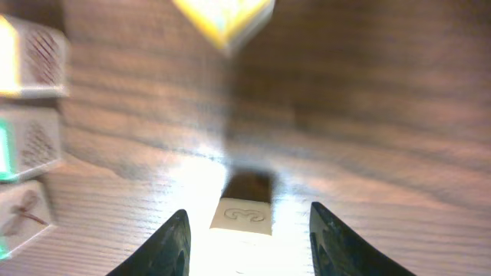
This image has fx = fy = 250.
Are my finger tips less than 30 centimetres off from the yellow block @ (12, 44)? True or false? Answer: true
